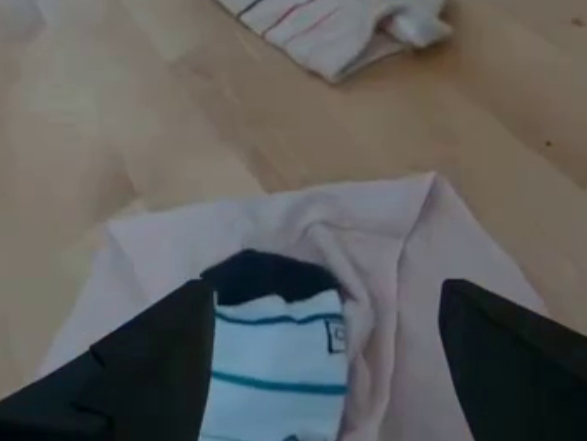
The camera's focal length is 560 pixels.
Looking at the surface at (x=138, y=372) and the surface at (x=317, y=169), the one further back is the surface at (x=317, y=169).
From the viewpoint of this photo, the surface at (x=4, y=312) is 8.7 inches away.
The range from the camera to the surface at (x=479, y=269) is 7.2 inches.
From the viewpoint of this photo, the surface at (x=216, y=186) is 9.1 inches away.
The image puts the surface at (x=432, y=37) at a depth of 9.2 inches.
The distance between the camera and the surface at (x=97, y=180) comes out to 9.8 inches.
